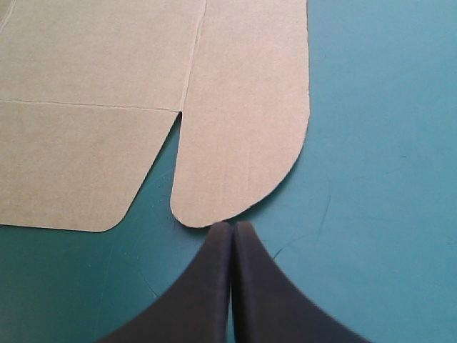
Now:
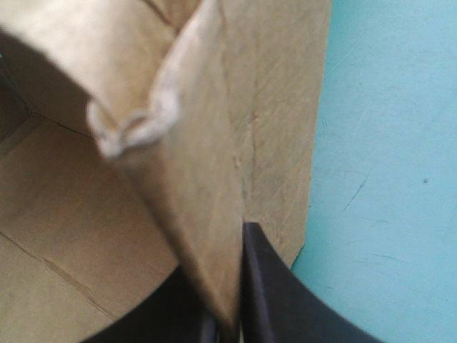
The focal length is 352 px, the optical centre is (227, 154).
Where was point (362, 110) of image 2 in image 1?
out of view
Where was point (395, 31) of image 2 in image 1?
out of view
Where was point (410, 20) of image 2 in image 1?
out of view
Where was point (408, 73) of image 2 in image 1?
out of view
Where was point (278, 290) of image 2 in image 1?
on the gripper
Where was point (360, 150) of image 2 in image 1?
out of view
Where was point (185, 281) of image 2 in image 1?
on the gripper
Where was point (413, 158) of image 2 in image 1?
out of view
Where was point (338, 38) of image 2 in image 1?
out of view
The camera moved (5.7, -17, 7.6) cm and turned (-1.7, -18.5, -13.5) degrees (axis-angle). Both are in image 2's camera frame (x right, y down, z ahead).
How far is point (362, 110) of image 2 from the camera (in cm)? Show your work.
Same point in image 1: out of view, so can't triangulate
Depth by eye ≈ 25.0 cm
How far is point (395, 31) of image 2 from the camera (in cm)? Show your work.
Same point in image 1: out of view, so can't triangulate
Depth by eye ≈ 27.4 cm
